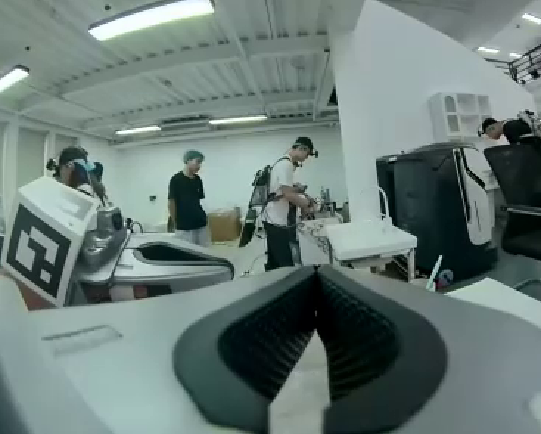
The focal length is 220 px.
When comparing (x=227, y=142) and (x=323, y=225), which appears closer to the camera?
(x=323, y=225)

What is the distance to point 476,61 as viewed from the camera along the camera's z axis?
6.592ft

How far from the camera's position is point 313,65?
2.757 meters

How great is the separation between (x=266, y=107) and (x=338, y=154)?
1.958 meters

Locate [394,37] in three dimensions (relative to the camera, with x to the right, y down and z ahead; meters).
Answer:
(1.683, -2.493, 2.179)

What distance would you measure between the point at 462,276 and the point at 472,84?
3010 millimetres

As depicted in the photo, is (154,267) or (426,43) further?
(426,43)

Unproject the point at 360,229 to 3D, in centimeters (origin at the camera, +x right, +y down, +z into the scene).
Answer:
(66.4, 11.3, 161.8)

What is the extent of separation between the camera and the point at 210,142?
16.680 ft

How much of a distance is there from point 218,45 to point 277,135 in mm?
2806

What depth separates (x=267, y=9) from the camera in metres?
1.596

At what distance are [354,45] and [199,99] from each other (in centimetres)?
337.0

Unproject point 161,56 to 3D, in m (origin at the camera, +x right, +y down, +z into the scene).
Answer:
(-1.500, -1.908, 2.346)

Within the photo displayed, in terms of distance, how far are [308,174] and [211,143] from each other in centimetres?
237.6

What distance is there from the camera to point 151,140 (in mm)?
4935

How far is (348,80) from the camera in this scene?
1699mm

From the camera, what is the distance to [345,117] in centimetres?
181.3

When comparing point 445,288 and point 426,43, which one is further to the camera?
point 426,43

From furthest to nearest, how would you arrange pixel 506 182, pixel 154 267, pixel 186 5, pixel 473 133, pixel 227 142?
pixel 227 142, pixel 473 133, pixel 186 5, pixel 506 182, pixel 154 267

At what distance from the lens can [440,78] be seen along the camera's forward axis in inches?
86.41

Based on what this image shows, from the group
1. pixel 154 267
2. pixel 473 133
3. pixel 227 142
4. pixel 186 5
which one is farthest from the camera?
pixel 227 142

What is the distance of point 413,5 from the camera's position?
349.4cm

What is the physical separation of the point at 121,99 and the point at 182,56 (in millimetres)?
2243
